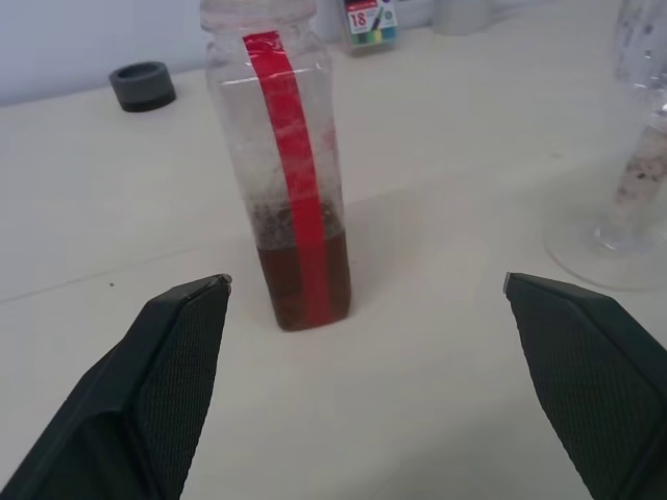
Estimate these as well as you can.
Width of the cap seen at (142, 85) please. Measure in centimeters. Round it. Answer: 6
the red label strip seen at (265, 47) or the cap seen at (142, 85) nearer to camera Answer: red label strip
